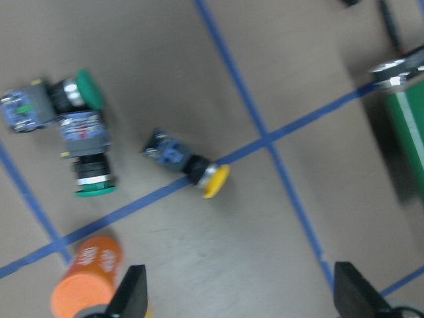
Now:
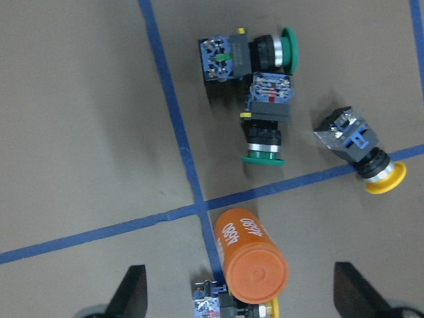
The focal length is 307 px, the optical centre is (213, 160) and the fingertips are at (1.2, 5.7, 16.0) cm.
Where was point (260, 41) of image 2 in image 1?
[55, 87]
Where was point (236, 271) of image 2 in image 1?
[59, 300]
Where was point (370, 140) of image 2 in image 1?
[184, 153]
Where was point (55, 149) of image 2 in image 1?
out of view
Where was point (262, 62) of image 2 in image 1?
[61, 106]
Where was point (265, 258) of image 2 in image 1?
[85, 283]
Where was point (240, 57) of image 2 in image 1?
[41, 105]
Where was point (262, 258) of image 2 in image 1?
[81, 284]
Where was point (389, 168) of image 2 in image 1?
[209, 173]
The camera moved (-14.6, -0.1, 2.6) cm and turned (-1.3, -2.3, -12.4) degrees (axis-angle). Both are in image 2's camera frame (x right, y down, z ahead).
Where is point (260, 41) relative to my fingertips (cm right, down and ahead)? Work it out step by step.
In image 1: (55, 87)
Lens distortion: small
Without the rotation = (55, 87) rotated by (1.3, 2.3, 12.4) degrees = (89, 50)
Shift in x = 89 - 260 = -171 px
Pixels from centre = 89 - 213 = -124 px
Depth = (focal length · move right - pixels from centre · move ahead) / shift = (307 · (-14.6) - (-124) · 2.6) / (-171) = (-4482.2 - (-322.4)) / (-171) = -4159.8 / (-171) = 24.3 cm
Right of the camera = (x - centre x) · depth / focal length = (260 - 213) · 24.3 / 307 = 3.7 cm
Down from the camera = (y - centre y) · depth / focal length = (41 - 160) · 24.3 / 307 = -9.4 cm
From the fingertips = (right, down, depth) - fingertips = (3.7, -9.4, 24.3) - (1.2, 5.7, 16.0) = (2.5, -15.1, 8.3) cm
Between the fingers? no
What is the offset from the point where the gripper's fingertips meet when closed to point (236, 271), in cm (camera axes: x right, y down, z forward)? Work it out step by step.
In image 1: (59, 300)
Lens distortion: small
Without the rotation = (59, 300) rotated by (1.3, 2.3, 12.4) degrees = (51, 255)
Shift in x = 51 - 236 = -185 px
Pixels from centre = 51 - 213 = -162 px
Depth = (focal length · move right - pixels from centre · move ahead) / shift = (307 · (-14.6) - (-162) · 2.6) / (-185) = (-4482.2 - (-421.2)) / (-185) = -4061 / (-185) = 22.0 cm
Right of the camera = (x - centre x) · depth / focal length = (236 - 213) · 22.0 / 307 = 1.6 cm
Down from the camera = (y - centre y) · depth / focal length = (271 - 160) · 22.0 / 307 = 8.0 cm
From the fingertips = (right, down, depth) - fingertips = (1.6, 8.0, 22.0) - (1.2, 5.7, 16.0) = (0.4, 2.3, 6.0) cm
Between the fingers? no
